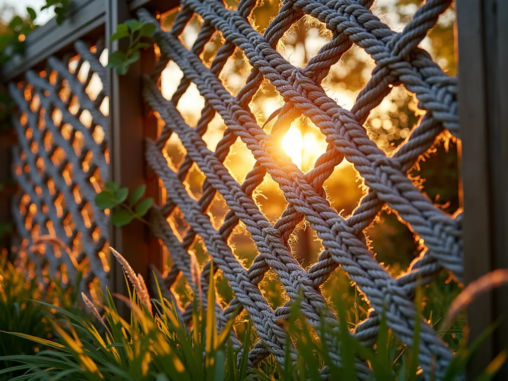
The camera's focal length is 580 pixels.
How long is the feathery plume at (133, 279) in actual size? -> 0.15 m
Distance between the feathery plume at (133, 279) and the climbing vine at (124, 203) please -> 0.46 m
